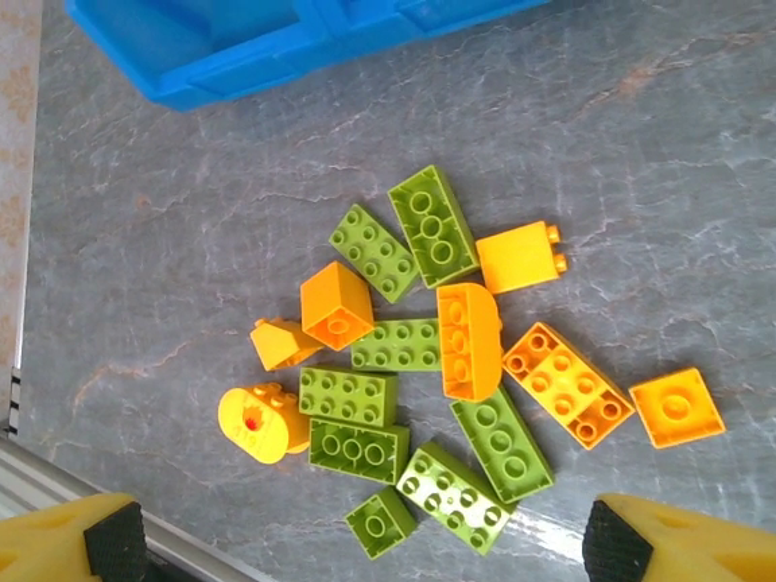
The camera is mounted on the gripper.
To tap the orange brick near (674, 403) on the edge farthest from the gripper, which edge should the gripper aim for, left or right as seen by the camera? right
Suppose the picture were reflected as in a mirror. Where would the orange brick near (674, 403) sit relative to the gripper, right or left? left
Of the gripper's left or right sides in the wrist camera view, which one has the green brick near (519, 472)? right
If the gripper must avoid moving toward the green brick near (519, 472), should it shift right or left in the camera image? left
